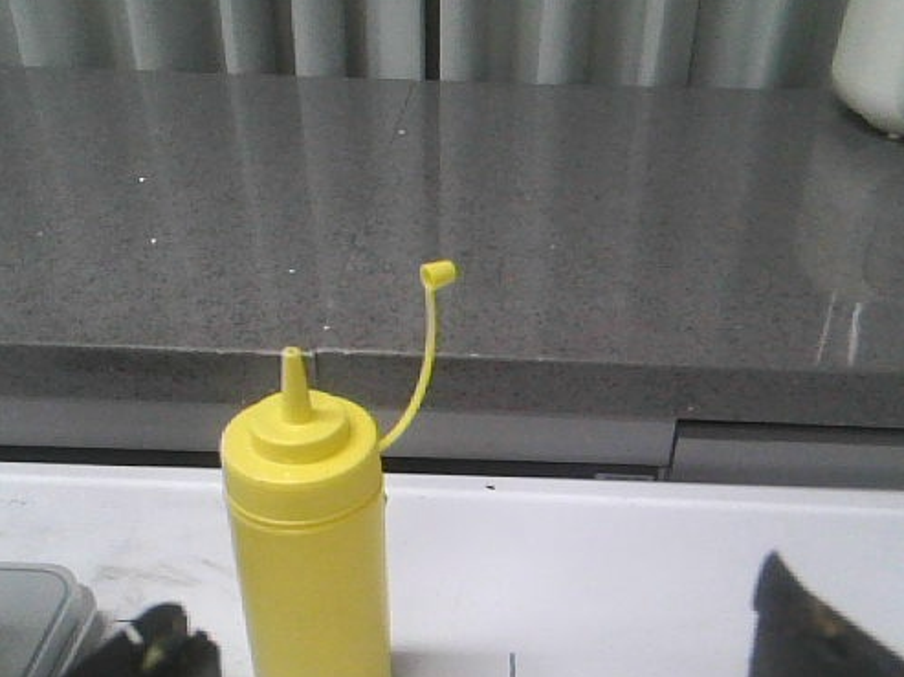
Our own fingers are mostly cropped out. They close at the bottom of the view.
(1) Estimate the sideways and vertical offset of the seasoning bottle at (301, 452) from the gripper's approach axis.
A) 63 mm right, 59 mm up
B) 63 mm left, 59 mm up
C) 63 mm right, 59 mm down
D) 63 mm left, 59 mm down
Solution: D)
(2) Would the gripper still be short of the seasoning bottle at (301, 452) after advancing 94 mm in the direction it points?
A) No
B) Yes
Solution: B)
